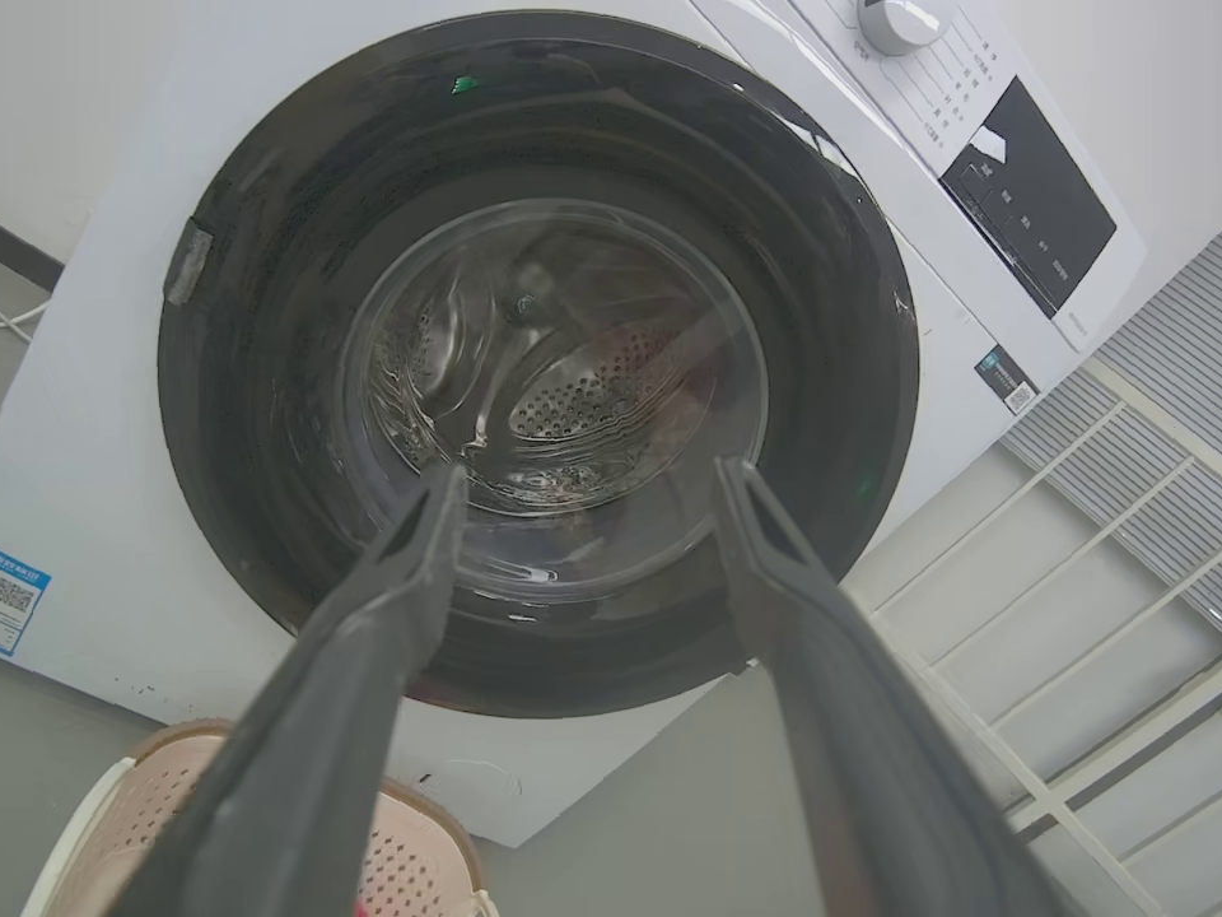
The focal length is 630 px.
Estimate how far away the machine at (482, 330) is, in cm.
44.1
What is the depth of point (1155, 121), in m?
0.968
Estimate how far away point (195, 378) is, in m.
0.381
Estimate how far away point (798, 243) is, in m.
0.375
